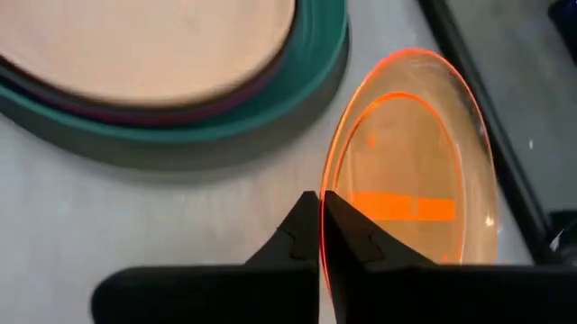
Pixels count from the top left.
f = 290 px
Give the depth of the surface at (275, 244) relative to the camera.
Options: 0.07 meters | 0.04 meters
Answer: 0.07 meters
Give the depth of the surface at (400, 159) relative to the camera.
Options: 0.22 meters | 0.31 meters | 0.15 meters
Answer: 0.15 meters
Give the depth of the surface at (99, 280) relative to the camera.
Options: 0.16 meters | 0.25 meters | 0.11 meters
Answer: 0.16 meters
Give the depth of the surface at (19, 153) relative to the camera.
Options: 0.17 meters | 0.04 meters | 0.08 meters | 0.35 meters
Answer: 0.17 meters
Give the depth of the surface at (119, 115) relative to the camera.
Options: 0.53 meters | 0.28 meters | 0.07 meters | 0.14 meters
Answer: 0.14 meters
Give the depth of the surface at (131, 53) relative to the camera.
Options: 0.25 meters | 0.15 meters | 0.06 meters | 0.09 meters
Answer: 0.15 meters
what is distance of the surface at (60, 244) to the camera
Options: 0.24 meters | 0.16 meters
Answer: 0.16 meters
